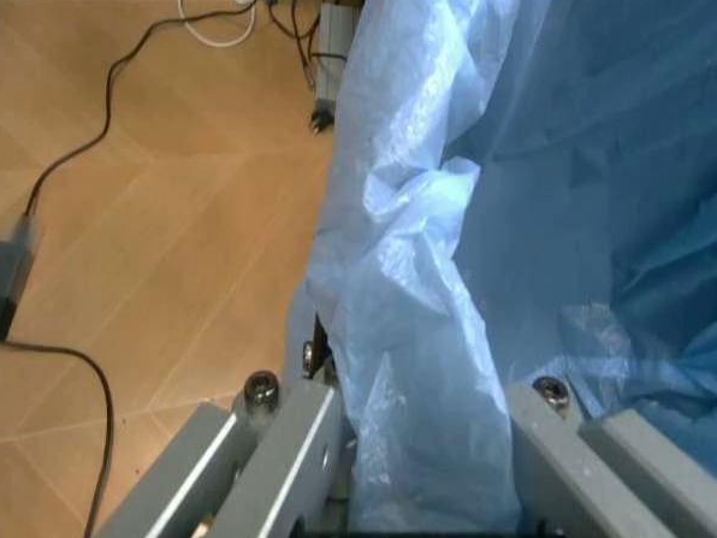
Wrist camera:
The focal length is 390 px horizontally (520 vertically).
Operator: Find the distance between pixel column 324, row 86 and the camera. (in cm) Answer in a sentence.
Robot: The range from the camera to pixel column 324, row 86 is 88.9 centimetres.
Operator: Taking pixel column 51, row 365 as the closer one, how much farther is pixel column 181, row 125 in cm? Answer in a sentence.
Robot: The depth offset of pixel column 181, row 125 relative to pixel column 51, row 365 is 21.1 centimetres.
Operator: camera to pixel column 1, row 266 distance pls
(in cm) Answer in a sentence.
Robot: The distance between the camera and pixel column 1, row 266 comes out to 64.4 centimetres.
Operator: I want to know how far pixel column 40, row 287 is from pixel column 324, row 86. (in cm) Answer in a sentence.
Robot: The distance of pixel column 40, row 287 from pixel column 324, row 86 is about 62.8 centimetres.
